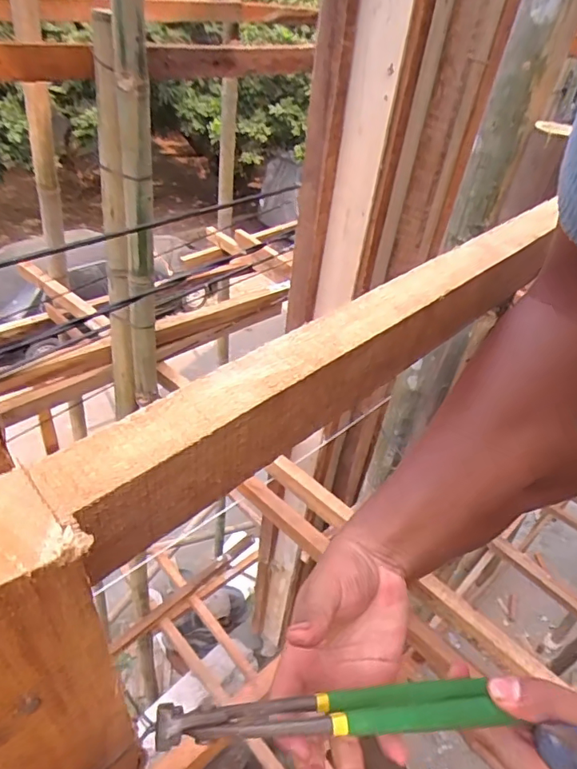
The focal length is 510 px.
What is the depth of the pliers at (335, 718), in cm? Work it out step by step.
Opposite edges: (154, 729), (491, 701)
True size across the view ≈ 19.5 cm
Size in the image = √((491 − 154)² + (729 − 701)²) = 338 px
Depth = focal length × true size / size in the image = 510 × 19.5 / 338 = 29.4 cm
